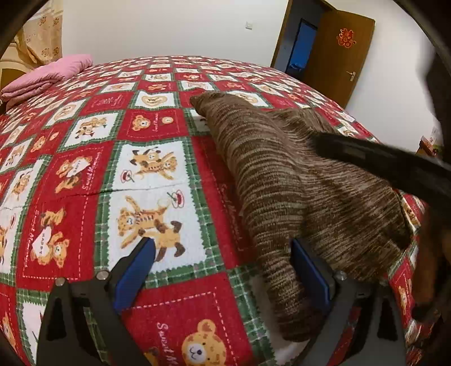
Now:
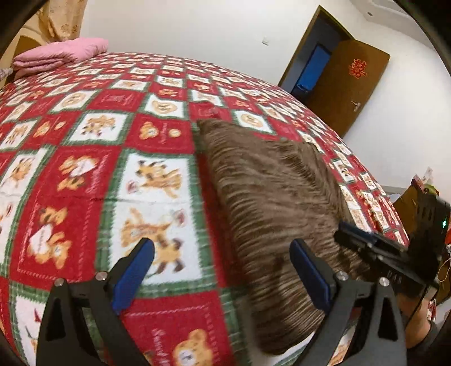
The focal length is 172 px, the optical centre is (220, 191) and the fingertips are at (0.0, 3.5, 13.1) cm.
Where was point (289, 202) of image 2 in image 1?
[300, 165]
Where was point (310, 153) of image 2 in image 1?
[313, 116]
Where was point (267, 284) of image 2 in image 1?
[279, 258]
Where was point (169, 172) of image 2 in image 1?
[164, 156]
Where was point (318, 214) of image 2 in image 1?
[334, 174]
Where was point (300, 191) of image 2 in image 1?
[310, 155]
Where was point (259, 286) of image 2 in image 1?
[271, 260]
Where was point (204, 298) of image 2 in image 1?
[210, 283]
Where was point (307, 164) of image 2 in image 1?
[312, 126]
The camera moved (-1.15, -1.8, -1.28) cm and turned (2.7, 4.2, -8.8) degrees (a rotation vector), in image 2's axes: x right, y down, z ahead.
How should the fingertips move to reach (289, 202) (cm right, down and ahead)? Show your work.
In image 1: (300, 165)
Lens distortion: too large to triangulate
Estimated depth: about 16.9 cm
Right of the camera: about 7.1 cm
Down from the camera: about 1.2 cm
From the fingertips = (right, down, depth) - fingertips = (7.1, 1.2, 16.9) - (0.0, 3.5, 13.1) = (7.1, -2.3, 3.8) cm
Would the fingertips close on that exact spot? no
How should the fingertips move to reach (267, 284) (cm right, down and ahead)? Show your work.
In image 1: (279, 258)
Lens distortion: too large to triangulate
Estimated depth: about 11.4 cm
Right of the camera: about 3.6 cm
Down from the camera: about 7.1 cm
From the fingertips = (right, down, depth) - fingertips = (3.6, 7.1, 11.4) - (0.0, 3.5, 13.1) = (3.6, 3.6, -1.7) cm
Would the fingertips close on that exact spot? no
